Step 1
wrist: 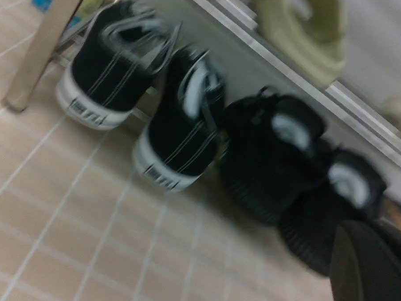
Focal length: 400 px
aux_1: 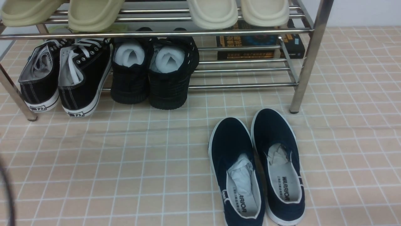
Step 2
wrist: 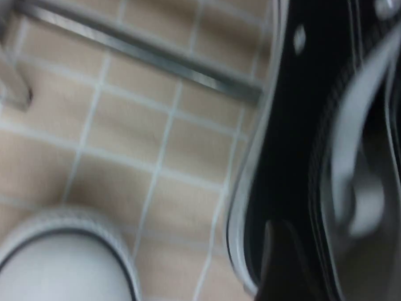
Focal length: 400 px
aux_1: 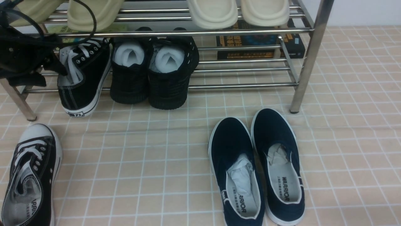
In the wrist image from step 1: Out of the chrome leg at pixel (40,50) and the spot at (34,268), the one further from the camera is the chrome leg at pixel (40,50).
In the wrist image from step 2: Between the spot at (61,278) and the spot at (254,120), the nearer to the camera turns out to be the spot at (61,278).
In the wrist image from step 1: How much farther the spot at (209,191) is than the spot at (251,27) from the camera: 15.1 centimetres.
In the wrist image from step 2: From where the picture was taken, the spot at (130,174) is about 25.3 centimetres away.
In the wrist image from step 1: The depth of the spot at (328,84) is 39.8 centimetres.
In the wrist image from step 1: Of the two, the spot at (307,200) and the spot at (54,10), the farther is the spot at (307,200).
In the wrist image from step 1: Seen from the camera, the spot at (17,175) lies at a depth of 36.7 centimetres.
